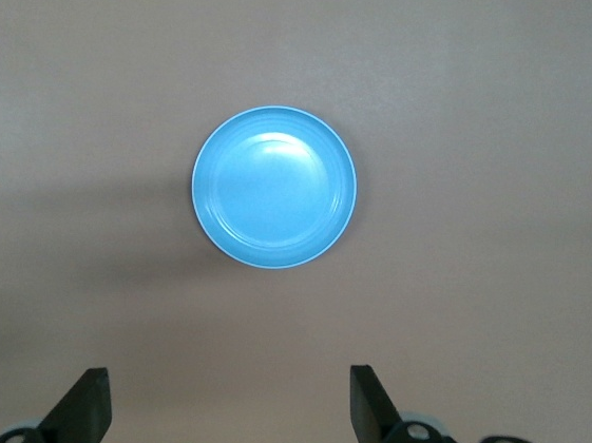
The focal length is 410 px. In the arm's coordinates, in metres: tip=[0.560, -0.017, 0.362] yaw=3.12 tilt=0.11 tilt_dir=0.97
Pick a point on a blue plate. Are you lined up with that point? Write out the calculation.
Blue plate: at (274, 174)
Going straight down, the gripper lands at: (262, 212)
Gap right in the picture: about 0.015 m
Gap up in the picture: about 0.047 m
Picture right, in the arm's axes = (cos(yaw), sin(yaw)) = (cos(3.12), sin(3.12)) = (-1.000, 0.022)
Picture up, in the arm's axes = (-sin(yaw), cos(yaw)) = (-0.022, -1.000)
Move = gap right * picture right + gap up * picture up = 0.015 * (-1.000, 0.022) + 0.047 * (-0.022, -1.000) = (-0.016, -0.047) m
New position = tip + move = (0.560, -0.017) + (-0.016, -0.047) = (0.544, -0.064) m
Length of the move = sqrt((-0.016)^2 + (-0.047)^2) = 0.050 m
Lined up (within 0.02 m)? 0.050 >= 0.02, so no
